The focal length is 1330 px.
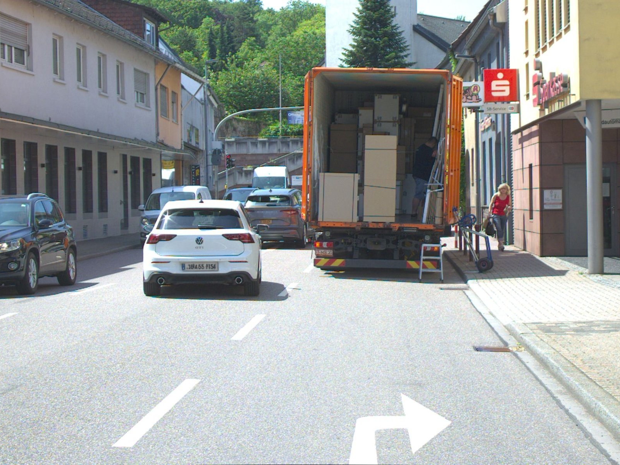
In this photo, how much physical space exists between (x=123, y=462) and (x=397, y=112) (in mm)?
21886

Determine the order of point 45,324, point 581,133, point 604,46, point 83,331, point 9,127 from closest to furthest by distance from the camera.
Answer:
point 83,331
point 45,324
point 604,46
point 581,133
point 9,127

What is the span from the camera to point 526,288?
860 inches

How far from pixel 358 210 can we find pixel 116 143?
20.9m

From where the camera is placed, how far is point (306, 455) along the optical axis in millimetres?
8062

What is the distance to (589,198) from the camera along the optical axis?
96.7 feet

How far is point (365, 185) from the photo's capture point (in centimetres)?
2481

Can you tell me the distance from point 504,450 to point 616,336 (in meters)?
6.04

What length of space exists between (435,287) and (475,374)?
10964mm

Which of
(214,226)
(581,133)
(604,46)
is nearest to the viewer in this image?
(214,226)

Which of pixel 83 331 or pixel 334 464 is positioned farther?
pixel 83 331

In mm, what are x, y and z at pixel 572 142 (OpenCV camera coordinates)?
(5766, -1972, 29267)

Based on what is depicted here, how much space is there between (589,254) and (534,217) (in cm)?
361

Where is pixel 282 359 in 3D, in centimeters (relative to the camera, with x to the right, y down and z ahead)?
(-26, 121, 1279)

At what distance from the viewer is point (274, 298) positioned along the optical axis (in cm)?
1976

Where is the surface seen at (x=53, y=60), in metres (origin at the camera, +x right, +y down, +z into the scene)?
(-7.25, -4.83, 37.42)

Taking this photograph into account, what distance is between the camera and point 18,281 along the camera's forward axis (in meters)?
21.0

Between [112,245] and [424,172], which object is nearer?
[424,172]

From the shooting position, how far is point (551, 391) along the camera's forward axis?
1087cm

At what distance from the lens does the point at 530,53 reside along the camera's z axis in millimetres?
32709

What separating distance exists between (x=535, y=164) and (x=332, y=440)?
80.9ft

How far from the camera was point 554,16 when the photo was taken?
28.2 m
